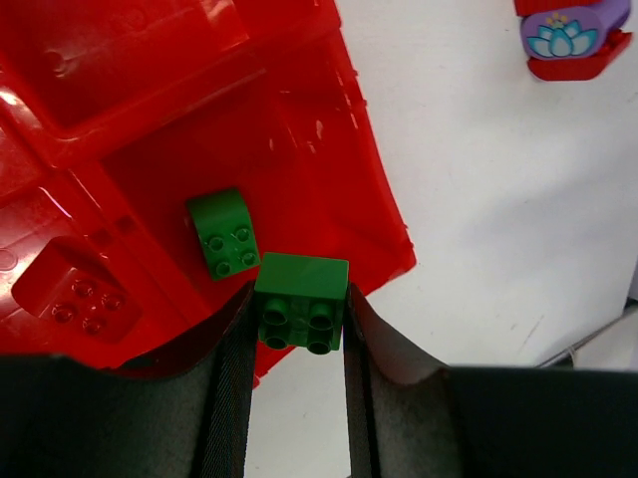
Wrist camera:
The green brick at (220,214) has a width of 3.1 centimeters.
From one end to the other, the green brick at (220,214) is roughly 4.8 centimeters.
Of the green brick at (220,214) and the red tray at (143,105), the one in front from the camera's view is the red tray.
